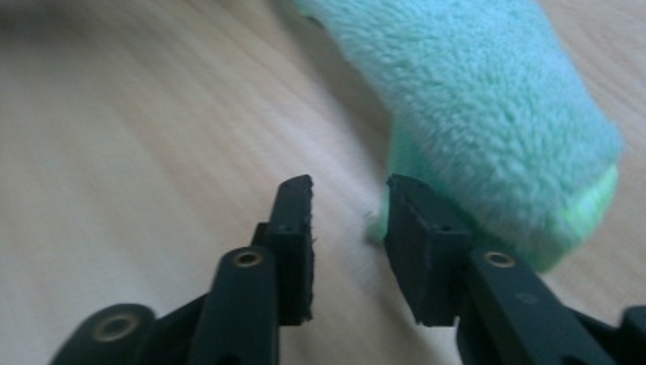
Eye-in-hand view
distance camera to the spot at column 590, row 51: 15 cm
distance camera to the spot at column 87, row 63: 19 cm
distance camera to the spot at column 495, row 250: 7 cm
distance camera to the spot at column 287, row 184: 10 cm
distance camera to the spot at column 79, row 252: 14 cm
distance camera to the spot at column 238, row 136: 15 cm
